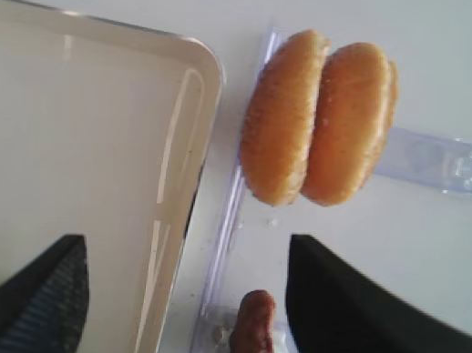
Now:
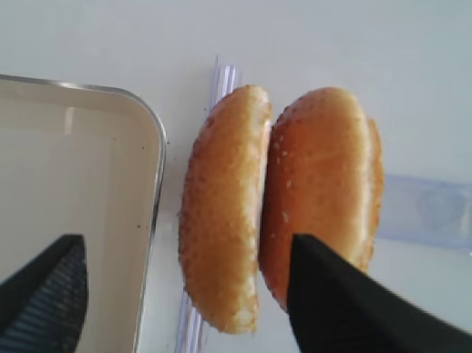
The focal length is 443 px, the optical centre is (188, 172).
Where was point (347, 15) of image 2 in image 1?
[368, 2]
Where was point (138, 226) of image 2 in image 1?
[190, 151]
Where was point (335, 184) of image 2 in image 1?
[365, 96]
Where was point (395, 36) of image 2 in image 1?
[402, 22]
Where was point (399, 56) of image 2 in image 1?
[404, 38]
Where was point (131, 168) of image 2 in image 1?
[189, 105]
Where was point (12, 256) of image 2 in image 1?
[86, 166]
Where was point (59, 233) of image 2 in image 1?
[126, 151]
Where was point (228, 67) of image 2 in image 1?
[273, 33]
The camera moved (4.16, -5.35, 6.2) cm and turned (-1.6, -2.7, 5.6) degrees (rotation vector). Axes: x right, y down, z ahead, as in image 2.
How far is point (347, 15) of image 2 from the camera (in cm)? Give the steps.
Match in image 1: (368, 2)
Lens distortion: small
Corrected for the turn = (368, 2) rotated by (1.6, 2.7, -5.6) degrees = (376, -34)
Parallax in y = -34 − 15 = -49 px
Pixels from centre = -34 − 172 = -206 px
Depth = (focal length × move down − pixels from centre × move ahead) / parallax = (443 × (-5.35) − (-206) × 6.2) / (-49) = (-2370.05 − (-1277.2)) / (-49) = -1092.85 / (-49) = 22.3 cm
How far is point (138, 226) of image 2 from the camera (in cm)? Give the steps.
Match in image 1: (190, 151)
Lens distortion: small
Corrected for the turn = (190, 151) rotated by (1.6, 2.7, -5.6) degrees = (208, 137)
Parallax in y = 137 − 226 = -89 px
Pixels from centre = 137 − 172 = -35 px
Depth = (focal length × move down − pixels from centre × move ahead) / parallax = (443 × (-5.35) − (-35) × 6.2) / (-89) = (-2370.05 − (-217)) / (-89) = -2153.05 / (-89) = 24.2 cm
